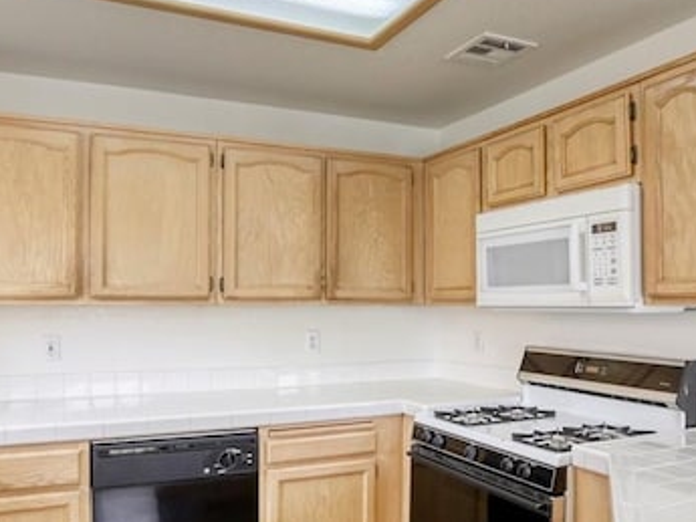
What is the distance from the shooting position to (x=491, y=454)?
2087 mm

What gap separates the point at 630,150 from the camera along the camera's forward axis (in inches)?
84.5

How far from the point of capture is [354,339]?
3.39 meters

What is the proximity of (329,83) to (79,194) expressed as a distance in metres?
1.20

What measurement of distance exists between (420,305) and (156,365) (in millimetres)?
1389

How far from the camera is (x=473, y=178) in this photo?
2923 millimetres

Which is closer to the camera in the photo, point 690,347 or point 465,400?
point 690,347

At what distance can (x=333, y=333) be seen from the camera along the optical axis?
3334 millimetres

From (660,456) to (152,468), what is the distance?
167 centimetres

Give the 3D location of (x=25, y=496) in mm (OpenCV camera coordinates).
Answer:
(-1096, 802, 2074)

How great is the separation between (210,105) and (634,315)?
2.14 meters

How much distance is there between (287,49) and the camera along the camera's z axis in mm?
2534

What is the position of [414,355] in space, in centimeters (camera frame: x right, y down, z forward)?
(37, 54, 355)

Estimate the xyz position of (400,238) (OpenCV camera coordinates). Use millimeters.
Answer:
(264, -106, 3231)

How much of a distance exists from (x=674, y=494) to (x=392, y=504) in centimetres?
147

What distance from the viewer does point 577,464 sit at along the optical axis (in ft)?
5.99

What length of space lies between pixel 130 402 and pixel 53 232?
76 centimetres

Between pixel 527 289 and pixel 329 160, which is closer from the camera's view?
pixel 527 289

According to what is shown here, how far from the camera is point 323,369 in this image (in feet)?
10.8

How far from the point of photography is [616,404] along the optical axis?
2339 millimetres

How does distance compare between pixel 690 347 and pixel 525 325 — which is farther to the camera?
pixel 525 325
